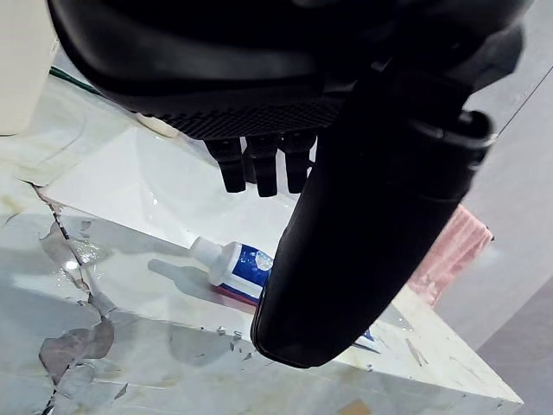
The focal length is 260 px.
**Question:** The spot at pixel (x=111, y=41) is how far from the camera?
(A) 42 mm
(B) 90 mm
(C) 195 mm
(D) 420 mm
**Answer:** (A)

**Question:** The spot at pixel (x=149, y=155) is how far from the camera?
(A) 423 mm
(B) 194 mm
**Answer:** (A)

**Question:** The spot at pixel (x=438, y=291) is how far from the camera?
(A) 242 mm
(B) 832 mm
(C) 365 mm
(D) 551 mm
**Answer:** (B)

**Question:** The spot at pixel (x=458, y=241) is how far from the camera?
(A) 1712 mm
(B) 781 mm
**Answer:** (B)

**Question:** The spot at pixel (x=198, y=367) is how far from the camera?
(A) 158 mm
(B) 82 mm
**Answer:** (A)

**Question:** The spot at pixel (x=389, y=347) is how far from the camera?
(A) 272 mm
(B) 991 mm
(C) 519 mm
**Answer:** (A)

